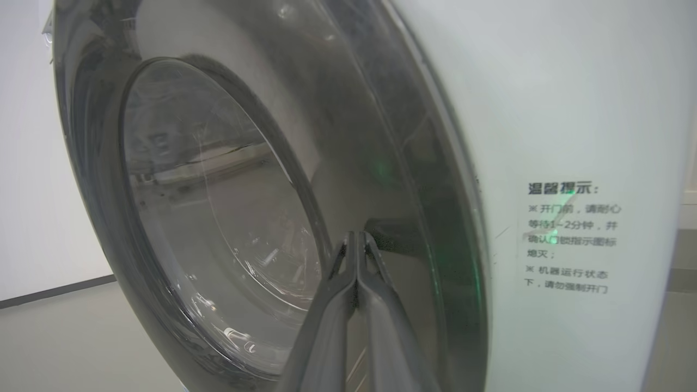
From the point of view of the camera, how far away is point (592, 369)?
87mm

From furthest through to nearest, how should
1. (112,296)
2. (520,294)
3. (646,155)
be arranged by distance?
(112,296)
(520,294)
(646,155)

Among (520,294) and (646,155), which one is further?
(520,294)

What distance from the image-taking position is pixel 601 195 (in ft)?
0.24

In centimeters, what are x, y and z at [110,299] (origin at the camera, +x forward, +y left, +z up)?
(98.9, 91.6, -40.2)

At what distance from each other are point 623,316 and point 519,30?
3.56 inches

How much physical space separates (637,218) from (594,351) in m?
0.05

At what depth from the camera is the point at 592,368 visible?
3.40 inches

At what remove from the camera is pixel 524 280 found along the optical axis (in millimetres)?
86

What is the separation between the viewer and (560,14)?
0.217 ft

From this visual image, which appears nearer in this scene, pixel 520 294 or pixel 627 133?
pixel 627 133

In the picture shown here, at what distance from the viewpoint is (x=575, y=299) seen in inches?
3.20

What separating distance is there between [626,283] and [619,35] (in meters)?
0.07

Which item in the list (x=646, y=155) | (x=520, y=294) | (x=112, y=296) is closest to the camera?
(x=646, y=155)

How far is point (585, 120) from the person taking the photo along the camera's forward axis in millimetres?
69

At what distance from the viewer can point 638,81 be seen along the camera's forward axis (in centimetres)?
6.3

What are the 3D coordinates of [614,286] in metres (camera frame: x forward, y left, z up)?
(0.076, -0.079, -0.027)

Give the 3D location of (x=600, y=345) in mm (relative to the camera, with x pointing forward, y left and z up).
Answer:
(83, -83, -49)

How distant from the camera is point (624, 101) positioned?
6.5 centimetres

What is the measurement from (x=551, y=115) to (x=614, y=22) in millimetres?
26

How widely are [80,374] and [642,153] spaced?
3.644ft

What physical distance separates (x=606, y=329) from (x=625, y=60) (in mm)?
80

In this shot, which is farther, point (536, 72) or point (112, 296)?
point (112, 296)
